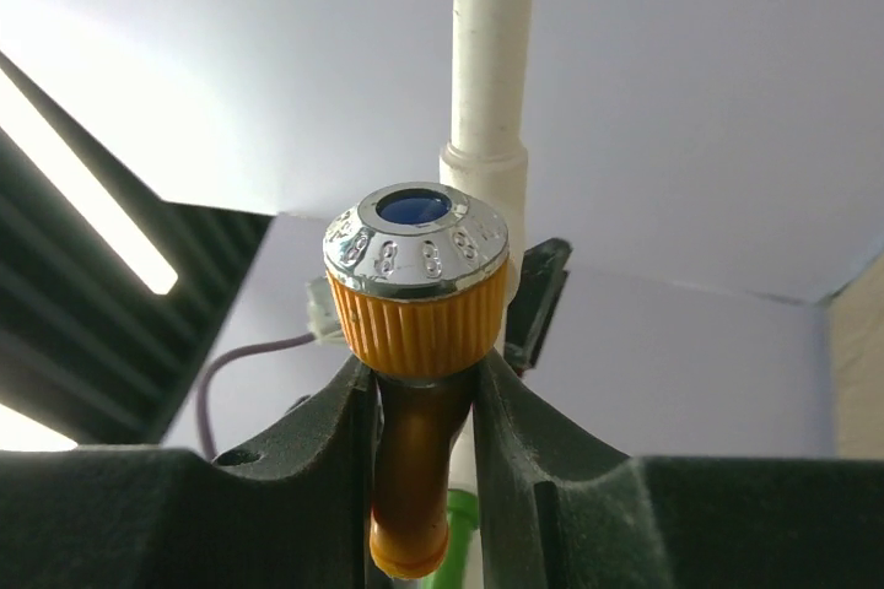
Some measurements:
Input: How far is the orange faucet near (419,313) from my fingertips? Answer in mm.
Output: About 49 mm.
